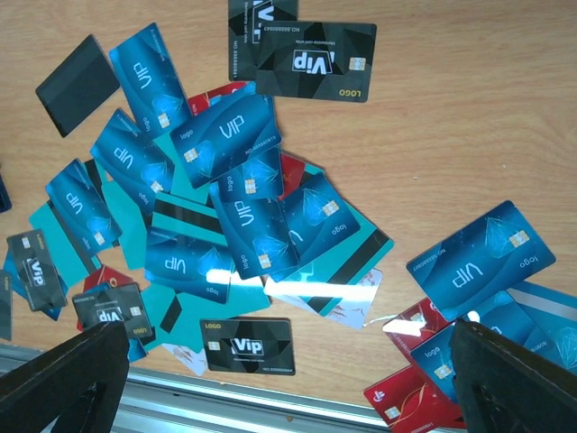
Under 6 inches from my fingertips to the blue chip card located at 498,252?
no
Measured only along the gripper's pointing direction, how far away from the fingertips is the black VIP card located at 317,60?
8.3 inches
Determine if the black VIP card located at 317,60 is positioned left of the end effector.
no
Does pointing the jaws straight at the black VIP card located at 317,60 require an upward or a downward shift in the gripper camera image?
up
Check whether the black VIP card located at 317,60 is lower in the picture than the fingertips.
no
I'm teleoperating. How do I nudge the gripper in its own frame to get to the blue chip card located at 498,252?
right 5.8 inches / down 2.4 inches / forward 5.6 inches
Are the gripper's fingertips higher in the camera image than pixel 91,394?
yes
